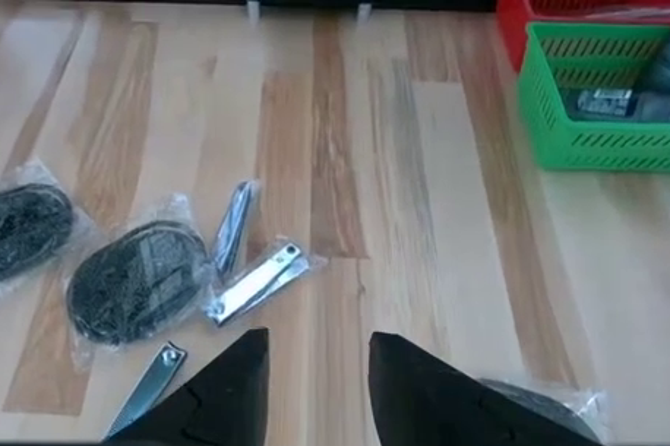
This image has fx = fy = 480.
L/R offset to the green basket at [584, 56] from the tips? right by 24.0 cm
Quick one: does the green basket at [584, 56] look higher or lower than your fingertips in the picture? higher
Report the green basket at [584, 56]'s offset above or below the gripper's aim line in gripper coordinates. up by 8.0 cm
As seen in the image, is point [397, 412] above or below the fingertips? below
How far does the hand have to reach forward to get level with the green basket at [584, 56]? 32.3 cm
